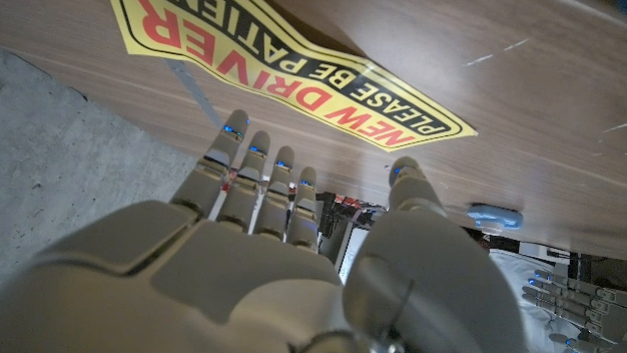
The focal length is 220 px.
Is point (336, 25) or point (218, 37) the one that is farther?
point (218, 37)

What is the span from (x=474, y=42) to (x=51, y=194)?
54.2 cm

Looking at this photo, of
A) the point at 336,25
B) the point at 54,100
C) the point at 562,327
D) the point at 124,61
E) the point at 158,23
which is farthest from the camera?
the point at 562,327

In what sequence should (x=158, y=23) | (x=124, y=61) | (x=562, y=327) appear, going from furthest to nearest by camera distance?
1. (x=562, y=327)
2. (x=124, y=61)
3. (x=158, y=23)

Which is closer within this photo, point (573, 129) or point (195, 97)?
point (573, 129)

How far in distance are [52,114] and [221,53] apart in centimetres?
34.6

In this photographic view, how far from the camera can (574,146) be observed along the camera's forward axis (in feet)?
0.584

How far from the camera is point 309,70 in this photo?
0.157m

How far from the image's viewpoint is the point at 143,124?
45.8 centimetres

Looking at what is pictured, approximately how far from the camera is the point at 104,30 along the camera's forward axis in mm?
173

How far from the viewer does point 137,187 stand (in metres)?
0.541

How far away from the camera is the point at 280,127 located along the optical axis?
28.9cm

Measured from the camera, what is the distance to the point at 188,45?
0.522ft

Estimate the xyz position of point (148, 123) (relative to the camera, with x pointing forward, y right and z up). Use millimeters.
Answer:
(438, -326, 96)

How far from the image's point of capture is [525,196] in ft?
1.065

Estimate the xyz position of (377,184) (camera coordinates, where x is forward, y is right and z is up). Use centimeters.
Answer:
(48.6, 13.8, -1.6)

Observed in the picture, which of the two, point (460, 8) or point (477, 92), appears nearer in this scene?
point (460, 8)

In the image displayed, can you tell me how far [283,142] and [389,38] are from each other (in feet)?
0.794

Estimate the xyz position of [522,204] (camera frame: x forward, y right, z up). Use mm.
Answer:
(369, 343, -42)

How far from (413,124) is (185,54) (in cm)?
19.5

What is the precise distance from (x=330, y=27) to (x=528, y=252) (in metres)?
1.201

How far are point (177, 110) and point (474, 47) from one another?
1.128ft

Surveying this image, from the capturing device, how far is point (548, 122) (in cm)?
15.8
